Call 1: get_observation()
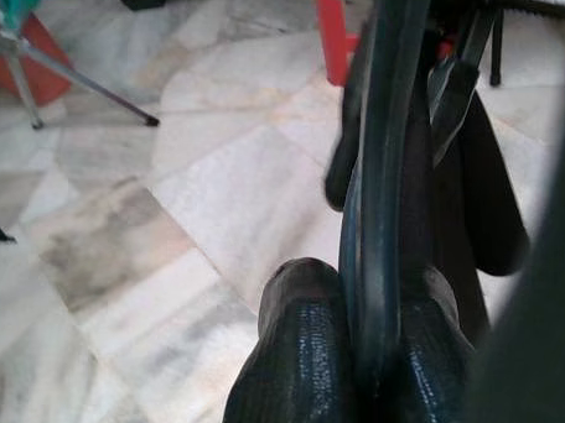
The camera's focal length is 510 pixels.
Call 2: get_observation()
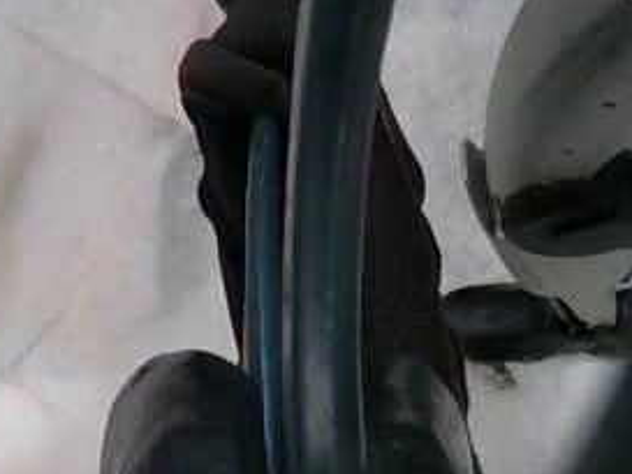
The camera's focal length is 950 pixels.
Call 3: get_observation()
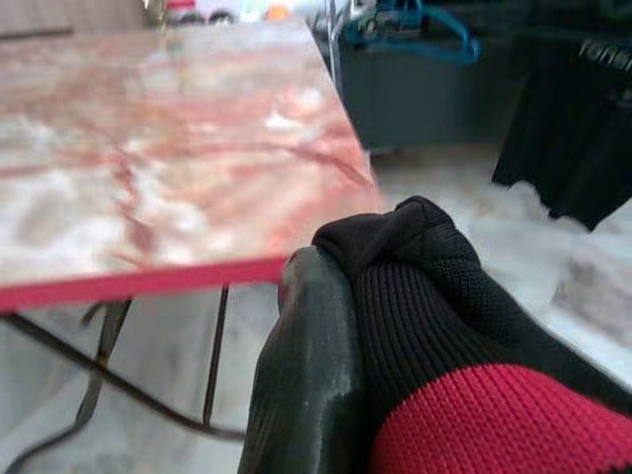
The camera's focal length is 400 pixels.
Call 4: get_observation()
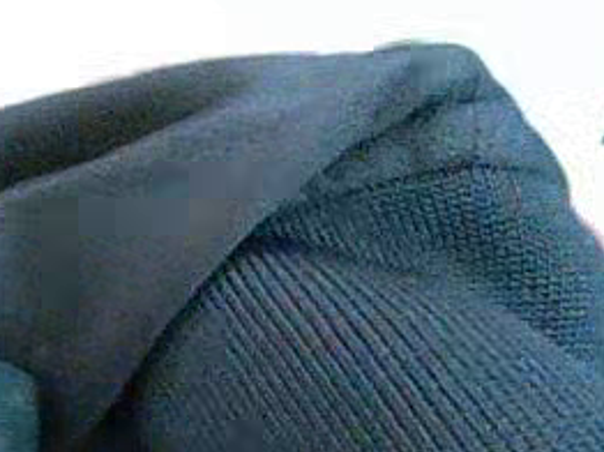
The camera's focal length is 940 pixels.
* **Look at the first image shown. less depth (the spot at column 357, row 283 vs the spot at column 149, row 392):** The spot at column 357, row 283.
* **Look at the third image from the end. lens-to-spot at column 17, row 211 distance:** 94 centimeters.
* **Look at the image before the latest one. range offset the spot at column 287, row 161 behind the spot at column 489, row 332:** 23 centimeters.
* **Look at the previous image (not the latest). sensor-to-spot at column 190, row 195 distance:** 27 centimeters.
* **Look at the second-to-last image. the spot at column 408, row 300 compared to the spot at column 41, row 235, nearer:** The spot at column 408, row 300.
